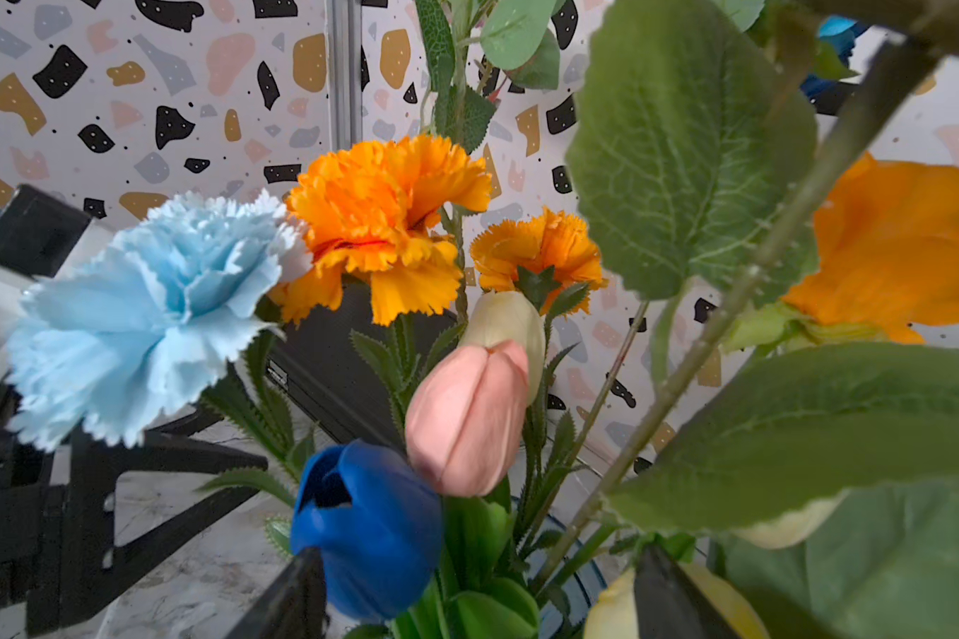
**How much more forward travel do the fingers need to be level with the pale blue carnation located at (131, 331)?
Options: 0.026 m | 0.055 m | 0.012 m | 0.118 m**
0.026 m

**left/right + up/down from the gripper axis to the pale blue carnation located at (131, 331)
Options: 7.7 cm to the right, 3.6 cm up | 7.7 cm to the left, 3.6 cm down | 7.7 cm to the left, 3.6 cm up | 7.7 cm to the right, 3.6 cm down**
7.7 cm to the left, 3.6 cm up

